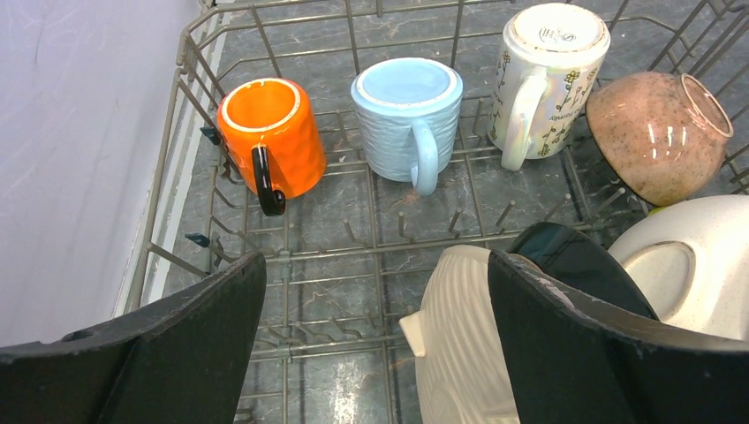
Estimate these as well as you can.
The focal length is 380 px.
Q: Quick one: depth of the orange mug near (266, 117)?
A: About 34.7 cm.
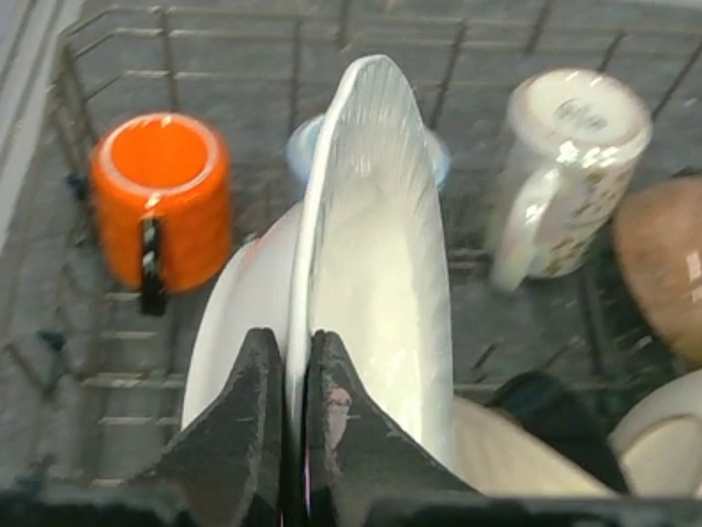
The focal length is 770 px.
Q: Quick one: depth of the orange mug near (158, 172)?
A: About 46.3 cm.
